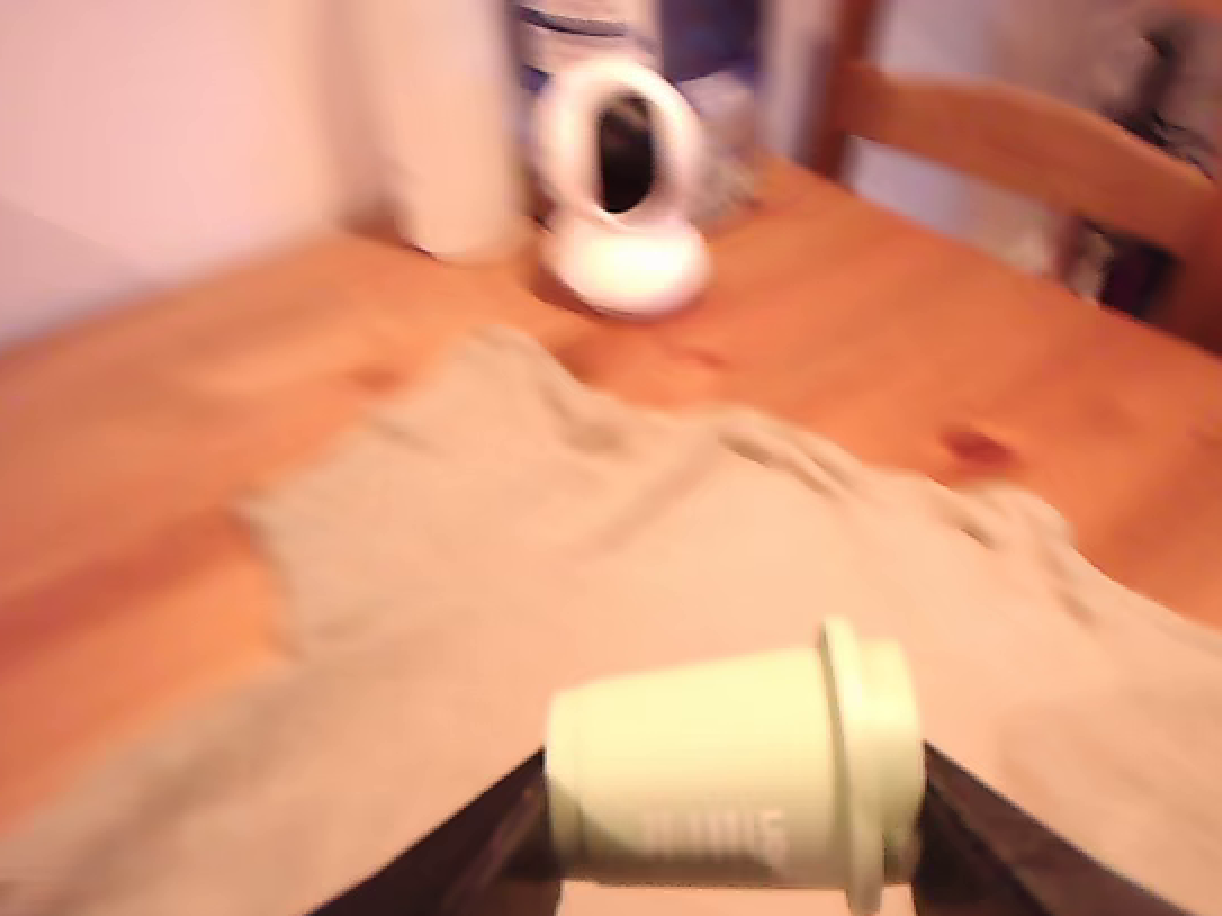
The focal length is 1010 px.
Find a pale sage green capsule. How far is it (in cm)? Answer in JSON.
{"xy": [739, 766], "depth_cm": 11.1}
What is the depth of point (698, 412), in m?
0.467
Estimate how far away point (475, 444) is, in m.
0.463
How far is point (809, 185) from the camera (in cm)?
66.5
